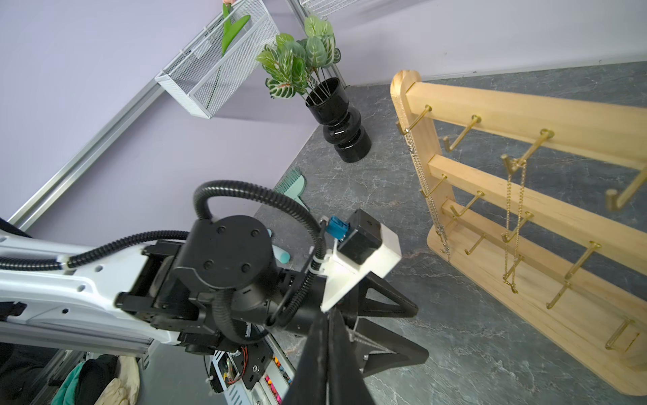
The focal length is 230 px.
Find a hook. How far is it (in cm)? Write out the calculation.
Position in the image: (513, 163)
Edge pixels: (505, 165), (554, 134)
Size in pixels = sqrt((554 - 505)**2 + (165 - 134)**2) = 58 px
Real size ~ 3.3 cm
Distance from the camera = focal length * real size / size in pixels = 230 * 3.3 / 58 = 13.1 cm
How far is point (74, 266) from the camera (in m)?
0.204
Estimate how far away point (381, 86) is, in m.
0.722
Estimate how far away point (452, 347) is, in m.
0.305
